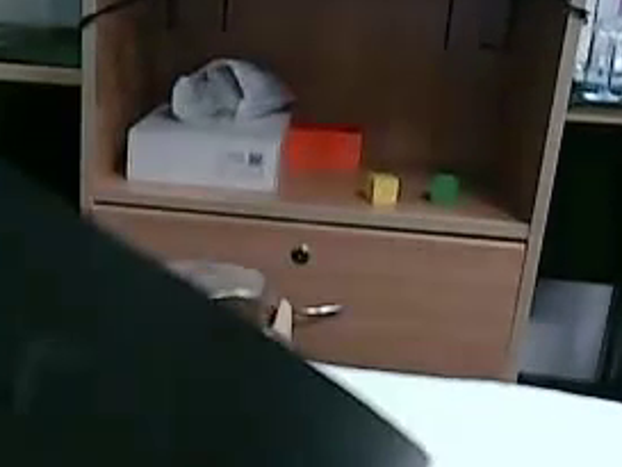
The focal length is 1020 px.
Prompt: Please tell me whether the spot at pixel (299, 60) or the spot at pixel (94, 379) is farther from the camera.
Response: spot at pixel (299, 60)

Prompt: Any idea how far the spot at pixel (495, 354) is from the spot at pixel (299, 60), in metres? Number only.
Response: 0.50

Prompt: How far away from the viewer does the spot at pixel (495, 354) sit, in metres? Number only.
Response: 1.21

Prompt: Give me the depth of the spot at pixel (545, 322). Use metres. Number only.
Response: 2.04

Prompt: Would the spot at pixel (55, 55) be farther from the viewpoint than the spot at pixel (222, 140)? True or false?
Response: True.

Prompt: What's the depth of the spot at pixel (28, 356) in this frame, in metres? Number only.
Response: 0.07

